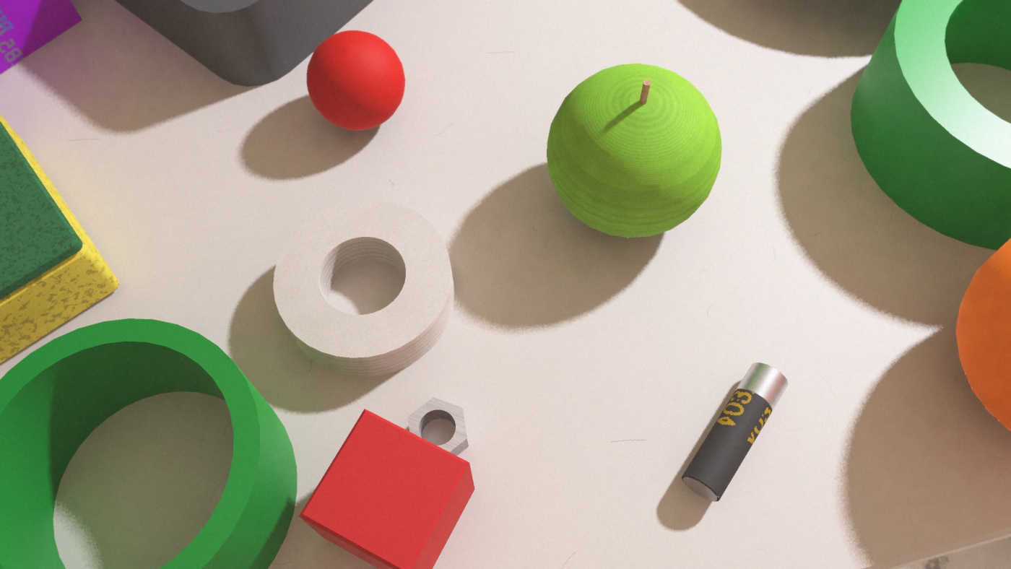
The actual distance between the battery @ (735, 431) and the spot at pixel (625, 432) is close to 0.038 metres.
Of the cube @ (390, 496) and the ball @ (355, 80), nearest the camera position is the cube.
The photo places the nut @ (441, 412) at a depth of 0.304 metres.
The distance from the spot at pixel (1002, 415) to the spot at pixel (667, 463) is 0.108 metres.
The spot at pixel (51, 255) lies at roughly 0.299 metres from the camera.
